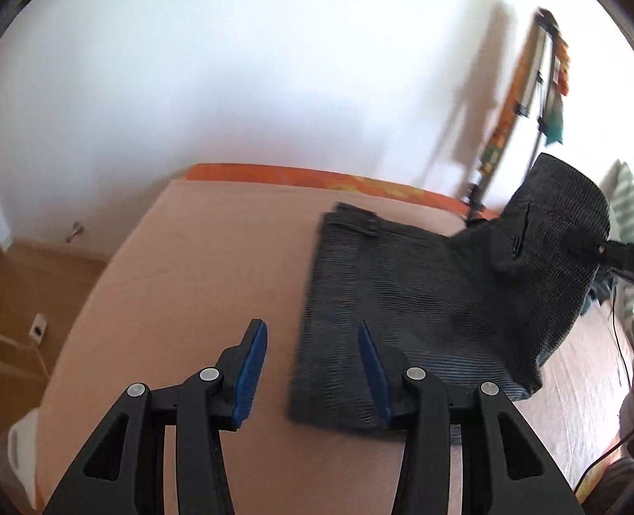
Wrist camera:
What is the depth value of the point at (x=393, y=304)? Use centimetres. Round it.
23 cm or so.
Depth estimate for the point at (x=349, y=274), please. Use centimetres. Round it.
Depth: 25 cm.
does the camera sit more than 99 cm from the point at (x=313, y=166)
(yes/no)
no
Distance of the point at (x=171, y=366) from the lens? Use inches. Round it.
About 7 in.
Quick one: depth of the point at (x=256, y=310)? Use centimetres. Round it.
About 22 cm.
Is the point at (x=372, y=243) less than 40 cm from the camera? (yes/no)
yes
